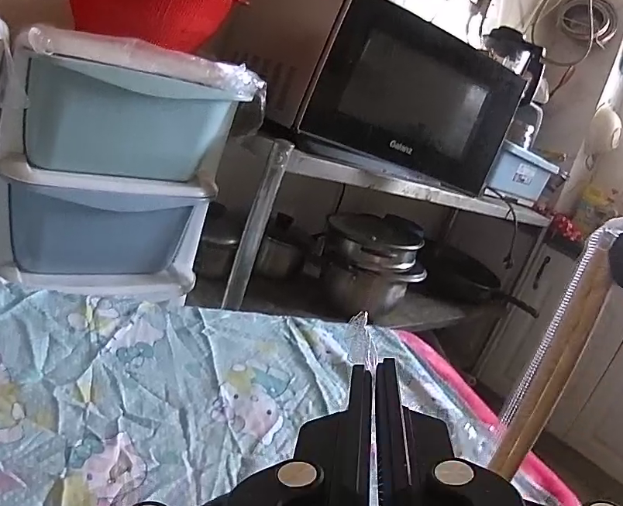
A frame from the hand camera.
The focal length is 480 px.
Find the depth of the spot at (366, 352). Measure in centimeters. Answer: 63.6 cm
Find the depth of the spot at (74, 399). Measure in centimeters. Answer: 38.2 cm
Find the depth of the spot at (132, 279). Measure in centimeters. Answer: 69.6 cm
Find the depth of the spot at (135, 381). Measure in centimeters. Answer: 43.8 cm
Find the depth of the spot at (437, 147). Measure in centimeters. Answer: 81.1 cm
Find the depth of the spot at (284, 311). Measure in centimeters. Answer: 99.5 cm
